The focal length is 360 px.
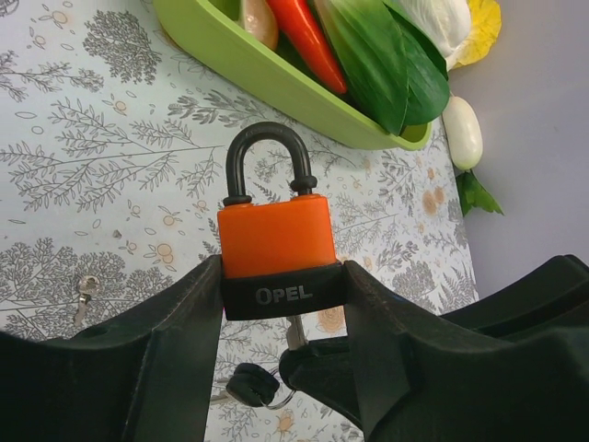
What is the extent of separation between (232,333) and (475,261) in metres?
0.533

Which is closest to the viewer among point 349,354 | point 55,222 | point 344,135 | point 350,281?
point 350,281

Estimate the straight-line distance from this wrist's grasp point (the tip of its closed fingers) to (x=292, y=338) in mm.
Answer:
32

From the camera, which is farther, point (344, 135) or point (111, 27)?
point (344, 135)

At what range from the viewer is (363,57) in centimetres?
32.6

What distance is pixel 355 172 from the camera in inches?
18.12

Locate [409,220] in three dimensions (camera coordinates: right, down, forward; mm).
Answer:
(179, -6, 525)

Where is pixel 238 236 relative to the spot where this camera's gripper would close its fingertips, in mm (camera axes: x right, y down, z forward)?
(-16, -14, -18)

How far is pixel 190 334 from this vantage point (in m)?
0.099

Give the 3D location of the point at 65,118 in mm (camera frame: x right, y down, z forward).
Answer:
(-158, -75, 254)

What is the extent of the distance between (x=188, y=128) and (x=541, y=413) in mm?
317

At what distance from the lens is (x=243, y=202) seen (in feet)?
0.446

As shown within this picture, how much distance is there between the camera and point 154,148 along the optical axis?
0.961ft

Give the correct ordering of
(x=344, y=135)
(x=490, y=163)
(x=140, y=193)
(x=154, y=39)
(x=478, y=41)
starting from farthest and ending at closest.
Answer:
(x=490, y=163), (x=478, y=41), (x=344, y=135), (x=154, y=39), (x=140, y=193)

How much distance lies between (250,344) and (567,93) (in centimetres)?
60.4

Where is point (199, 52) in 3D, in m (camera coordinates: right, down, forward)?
(-0.076, -0.149, 0.311)

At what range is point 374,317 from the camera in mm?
97

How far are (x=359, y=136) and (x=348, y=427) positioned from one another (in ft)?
1.028

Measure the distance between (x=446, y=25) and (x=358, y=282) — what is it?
0.376 metres

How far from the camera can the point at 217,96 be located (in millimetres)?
341

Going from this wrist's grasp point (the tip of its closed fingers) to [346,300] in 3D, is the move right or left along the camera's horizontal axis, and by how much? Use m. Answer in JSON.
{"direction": "right", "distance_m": 0.023}

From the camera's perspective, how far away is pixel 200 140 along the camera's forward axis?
1.054 feet

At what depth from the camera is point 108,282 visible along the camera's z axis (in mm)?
255

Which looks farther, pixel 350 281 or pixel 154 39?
pixel 154 39

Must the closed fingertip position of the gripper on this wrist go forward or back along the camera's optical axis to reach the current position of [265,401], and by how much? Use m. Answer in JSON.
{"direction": "forward", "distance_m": 0.023}

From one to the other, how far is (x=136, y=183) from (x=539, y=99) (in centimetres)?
62.8

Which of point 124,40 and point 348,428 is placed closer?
point 124,40
